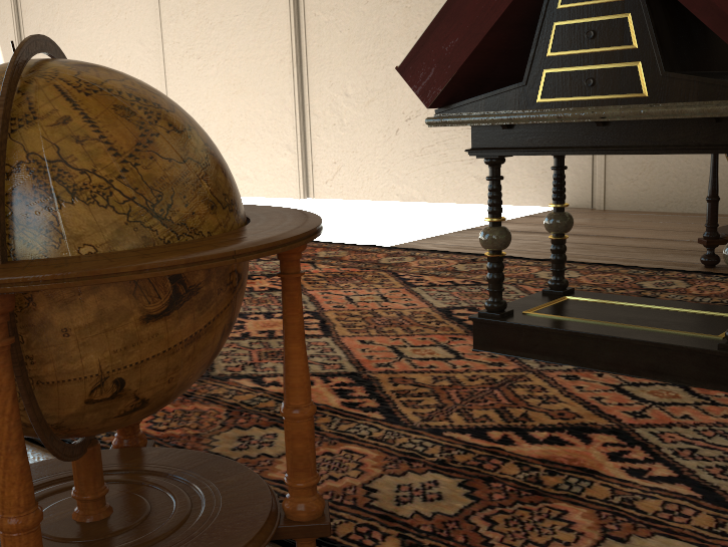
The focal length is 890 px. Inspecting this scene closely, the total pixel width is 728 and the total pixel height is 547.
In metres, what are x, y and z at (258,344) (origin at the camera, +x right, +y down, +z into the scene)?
(-0.57, 0.39, 4.77)

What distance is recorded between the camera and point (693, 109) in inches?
138

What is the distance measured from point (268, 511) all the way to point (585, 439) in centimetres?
146

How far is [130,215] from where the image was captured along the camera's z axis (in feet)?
5.85

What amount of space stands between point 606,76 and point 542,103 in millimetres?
303

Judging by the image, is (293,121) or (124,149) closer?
(124,149)

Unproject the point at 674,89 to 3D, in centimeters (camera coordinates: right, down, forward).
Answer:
(120, -71, 357)

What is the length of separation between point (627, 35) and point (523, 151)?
702 millimetres

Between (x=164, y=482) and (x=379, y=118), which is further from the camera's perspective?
(x=379, y=118)

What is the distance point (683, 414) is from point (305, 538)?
6.08ft

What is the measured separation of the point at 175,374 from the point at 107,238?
15.1 inches

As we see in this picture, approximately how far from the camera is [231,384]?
409 centimetres

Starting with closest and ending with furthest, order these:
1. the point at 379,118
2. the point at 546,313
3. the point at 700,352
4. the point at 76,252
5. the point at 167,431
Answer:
the point at 76,252
the point at 167,431
the point at 700,352
the point at 546,313
the point at 379,118

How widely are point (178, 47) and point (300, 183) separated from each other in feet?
11.2

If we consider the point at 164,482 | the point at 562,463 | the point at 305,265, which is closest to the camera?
the point at 164,482

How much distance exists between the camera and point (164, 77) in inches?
592

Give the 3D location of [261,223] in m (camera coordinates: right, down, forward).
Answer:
(-0.24, -0.12, 2.11)

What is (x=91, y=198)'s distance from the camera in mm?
1747

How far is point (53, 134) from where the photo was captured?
177 centimetres

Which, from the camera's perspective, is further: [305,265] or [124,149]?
[305,265]

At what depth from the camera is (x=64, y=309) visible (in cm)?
173

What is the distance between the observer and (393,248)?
7.98 metres

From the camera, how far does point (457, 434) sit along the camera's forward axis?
3.35 metres
